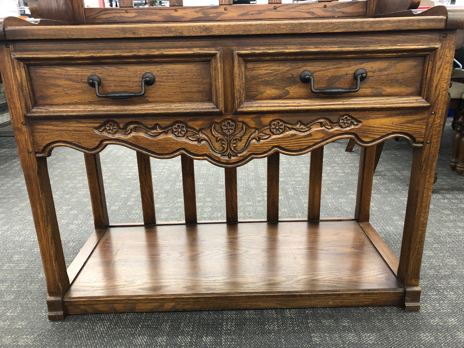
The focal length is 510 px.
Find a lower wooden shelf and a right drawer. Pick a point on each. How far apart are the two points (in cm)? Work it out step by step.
Lower wooden shelf: at (232, 269), depth ≈ 164.0 cm
Right drawer: at (328, 75), depth ≈ 134.0 cm
Difference in the image plane ≈ 61.5 cm
Depth difference = 164.0 − 134.0 = 30.0 cm
Distance = √(difference in the image plane² + depth difference²) = √(61.5² + 30.0²) = 68.4 cm
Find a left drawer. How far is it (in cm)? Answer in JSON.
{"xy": [124, 75], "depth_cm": 132.8}
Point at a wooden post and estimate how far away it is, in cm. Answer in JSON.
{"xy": [424, 175], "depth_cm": 142.5}
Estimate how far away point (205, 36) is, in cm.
129.3
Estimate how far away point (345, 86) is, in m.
1.35
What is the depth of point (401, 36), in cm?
130.5
